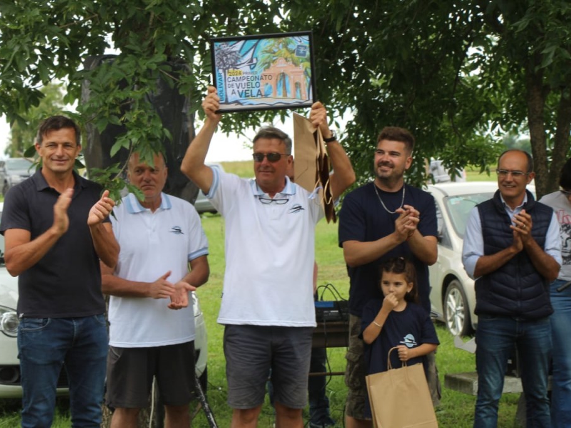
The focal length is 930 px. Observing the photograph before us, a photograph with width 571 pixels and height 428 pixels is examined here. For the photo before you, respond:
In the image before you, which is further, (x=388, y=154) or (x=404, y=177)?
(x=404, y=177)

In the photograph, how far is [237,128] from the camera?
778cm

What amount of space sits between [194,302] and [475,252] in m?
2.57

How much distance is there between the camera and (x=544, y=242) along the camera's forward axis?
556 centimetres

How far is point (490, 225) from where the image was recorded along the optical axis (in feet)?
18.5

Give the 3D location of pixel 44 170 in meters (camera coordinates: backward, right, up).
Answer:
(-4.80, -1.24, 0.23)

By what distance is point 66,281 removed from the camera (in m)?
4.74

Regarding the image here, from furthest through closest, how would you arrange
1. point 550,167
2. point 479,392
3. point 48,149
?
point 550,167 > point 479,392 > point 48,149

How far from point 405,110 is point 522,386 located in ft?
8.52

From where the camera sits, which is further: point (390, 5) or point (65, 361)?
point (390, 5)

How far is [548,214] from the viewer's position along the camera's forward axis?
5628 millimetres

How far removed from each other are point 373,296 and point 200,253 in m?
1.03

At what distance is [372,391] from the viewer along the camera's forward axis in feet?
16.6

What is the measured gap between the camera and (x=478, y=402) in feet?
18.4

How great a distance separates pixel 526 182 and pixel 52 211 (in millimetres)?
2827

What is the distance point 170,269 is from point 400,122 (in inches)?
118

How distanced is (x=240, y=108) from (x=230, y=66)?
22 cm

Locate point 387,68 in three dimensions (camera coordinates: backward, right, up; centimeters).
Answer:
(-694, 76, 109)

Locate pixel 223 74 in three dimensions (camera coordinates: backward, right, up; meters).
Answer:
(-4.74, -0.32, 0.71)

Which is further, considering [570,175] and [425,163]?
[425,163]

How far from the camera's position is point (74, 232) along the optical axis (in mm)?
4782

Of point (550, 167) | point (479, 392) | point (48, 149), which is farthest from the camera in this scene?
point (550, 167)

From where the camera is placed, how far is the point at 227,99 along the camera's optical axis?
474 cm
